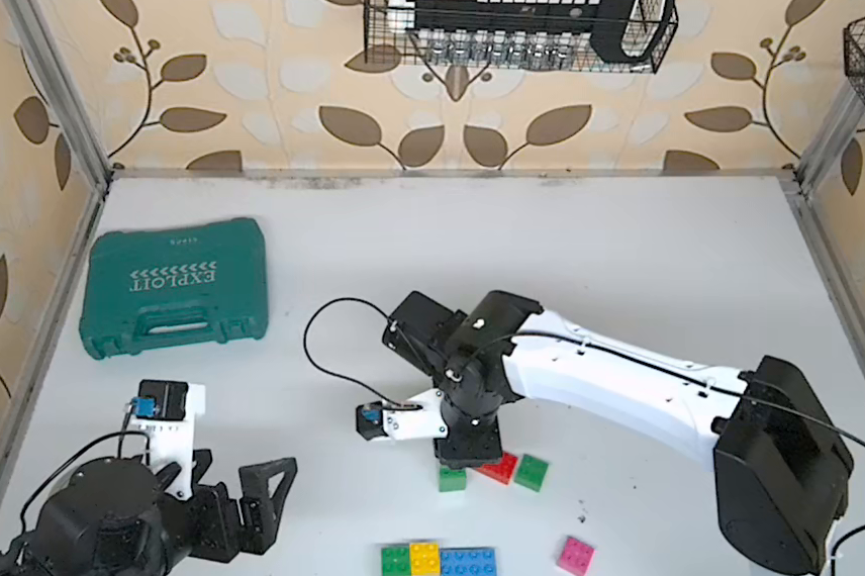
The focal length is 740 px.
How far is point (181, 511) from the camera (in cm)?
57.4
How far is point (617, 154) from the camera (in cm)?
124.0
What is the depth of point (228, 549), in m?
0.579
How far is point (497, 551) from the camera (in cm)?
84.9
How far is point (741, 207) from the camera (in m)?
1.184
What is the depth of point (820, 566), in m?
0.518
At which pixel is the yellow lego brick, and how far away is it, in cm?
(425, 556), 81.3 cm
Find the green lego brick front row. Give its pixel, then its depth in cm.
(395, 561), 81.3 cm
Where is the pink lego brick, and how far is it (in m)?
(575, 557), 0.832 m
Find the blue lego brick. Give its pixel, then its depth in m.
(455, 564), 0.827 m
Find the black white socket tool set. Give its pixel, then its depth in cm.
(622, 13), 84.8 cm
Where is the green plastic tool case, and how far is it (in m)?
(207, 283), 1.034 m
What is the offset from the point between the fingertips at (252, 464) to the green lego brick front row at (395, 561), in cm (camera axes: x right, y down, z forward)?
13.0, 14.3, 12.9
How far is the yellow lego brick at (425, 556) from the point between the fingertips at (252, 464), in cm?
24.9
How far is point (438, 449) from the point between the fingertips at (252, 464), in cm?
19.6
